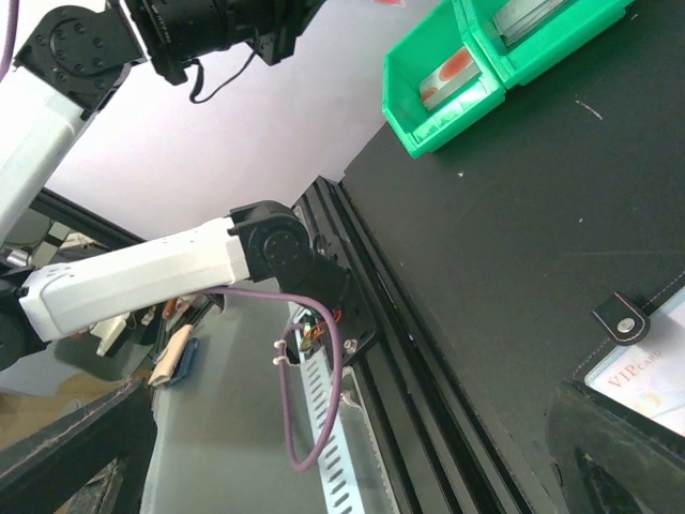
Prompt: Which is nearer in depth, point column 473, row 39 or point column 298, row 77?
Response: Between point column 473, row 39 and point column 298, row 77, the one that comes first in depth is point column 473, row 39.

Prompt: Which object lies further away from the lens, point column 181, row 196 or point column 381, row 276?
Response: Between point column 181, row 196 and point column 381, row 276, the one lying at greater depth is point column 181, row 196.

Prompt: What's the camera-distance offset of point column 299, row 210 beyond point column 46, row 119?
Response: Relative to point column 46, row 119, point column 299, row 210 is further back by 41.4 centimetres.

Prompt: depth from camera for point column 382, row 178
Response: Point column 382, row 178 lies at roughly 57.5 centimetres from the camera.

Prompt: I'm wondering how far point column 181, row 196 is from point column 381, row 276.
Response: In the real scene, point column 381, row 276 and point column 181, row 196 are separated by 42.1 centimetres, point to point.

